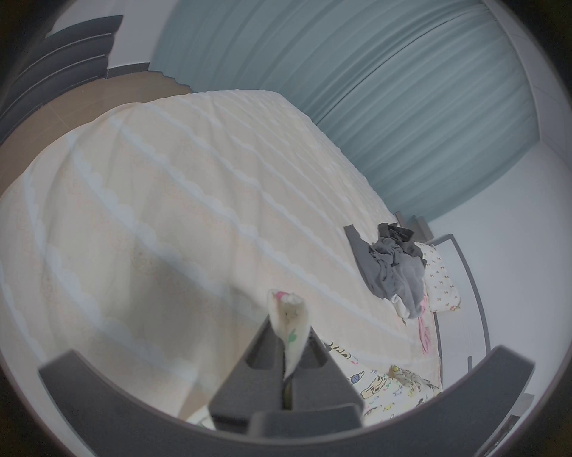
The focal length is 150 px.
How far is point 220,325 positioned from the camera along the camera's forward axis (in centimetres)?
11.6

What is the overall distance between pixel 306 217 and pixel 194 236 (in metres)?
0.19

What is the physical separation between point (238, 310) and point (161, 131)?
0.26 metres

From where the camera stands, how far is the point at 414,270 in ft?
1.25

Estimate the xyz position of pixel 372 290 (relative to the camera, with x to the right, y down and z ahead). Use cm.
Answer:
(19.8, 14.1, 30.8)

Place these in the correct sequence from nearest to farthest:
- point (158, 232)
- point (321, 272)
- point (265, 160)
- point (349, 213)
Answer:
point (158, 232) < point (321, 272) < point (265, 160) < point (349, 213)

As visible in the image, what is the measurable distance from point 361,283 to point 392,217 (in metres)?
1.06

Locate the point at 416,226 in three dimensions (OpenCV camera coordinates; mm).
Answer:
(1525, -22, 1469)

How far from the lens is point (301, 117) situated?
2.306 feet

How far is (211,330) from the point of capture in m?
0.11

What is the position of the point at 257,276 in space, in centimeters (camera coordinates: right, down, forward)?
(-3.0, 5.3, 16.3)

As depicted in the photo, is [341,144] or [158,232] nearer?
[158,232]

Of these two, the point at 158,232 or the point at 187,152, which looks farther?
the point at 187,152

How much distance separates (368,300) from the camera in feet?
0.95

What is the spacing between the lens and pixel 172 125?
0.578ft

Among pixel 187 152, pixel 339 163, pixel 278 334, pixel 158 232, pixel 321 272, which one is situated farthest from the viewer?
pixel 339 163

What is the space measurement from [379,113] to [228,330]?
1430mm

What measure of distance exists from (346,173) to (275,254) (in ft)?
2.03

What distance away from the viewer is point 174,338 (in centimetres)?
8.8

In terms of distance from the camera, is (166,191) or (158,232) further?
(166,191)

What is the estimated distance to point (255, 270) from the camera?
0.542ft

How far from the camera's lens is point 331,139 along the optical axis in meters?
1.10

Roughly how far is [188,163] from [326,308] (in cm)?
27.4
